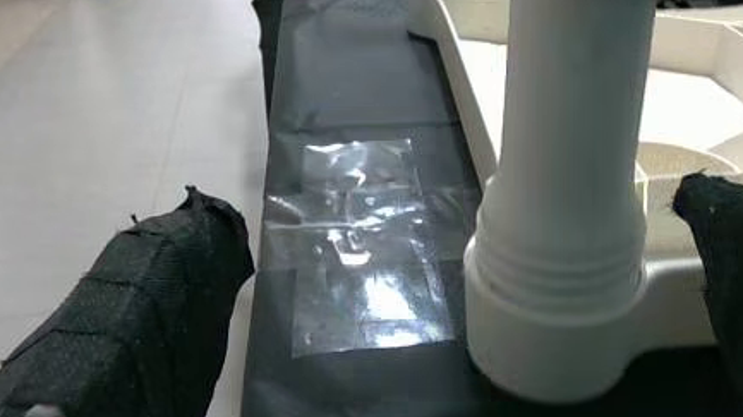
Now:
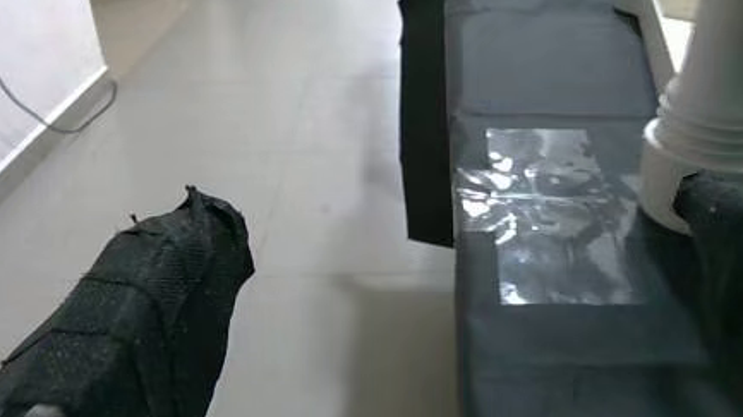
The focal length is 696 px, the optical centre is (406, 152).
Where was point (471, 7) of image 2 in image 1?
[308, 7]
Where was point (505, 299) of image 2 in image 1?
[304, 348]
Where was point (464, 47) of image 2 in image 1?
[295, 54]
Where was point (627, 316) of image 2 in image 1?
[430, 355]
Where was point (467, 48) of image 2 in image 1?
[298, 56]
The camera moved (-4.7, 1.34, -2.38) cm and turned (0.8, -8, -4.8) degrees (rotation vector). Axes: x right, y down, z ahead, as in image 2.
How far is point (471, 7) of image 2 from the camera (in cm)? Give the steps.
Match in image 1: (308, 7)
Lens distortion: small
With the camera's turn undone = (308, 7) rotated by (-0.8, 8, 4.8) degrees = (418, 15)
Disparity in x = 418 - 471 = -53 px
Pixels from centre = 418 - 406 = 12 px
Depth = (focal length * move right - pixels from centre * move ahead) / disparity = (696 * (-4.7) - 12 * (-2.38)) / (-53) = (-3271.2 - (-28.56)) / (-53) = -3242.64 / (-53) = 61.2 cm
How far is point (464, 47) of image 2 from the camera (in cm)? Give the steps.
Match in image 1: (295, 54)
Lens distortion: small
With the camera's turn undone = (295, 54) rotated by (-0.8, 8, 4.8) degrees = (401, 60)
Disparity in x = 401 - 464 = -63 px
Pixels from centre = 401 - 406 = -5 px
Depth = (focal length * move right - pixels from centre * move ahead) / disparity = (696 * (-4.7) - (-5) * (-2.38)) / (-63) = (-3271.2 - 11.9) / (-63) = -3283.1 / (-63) = 52.1 cm
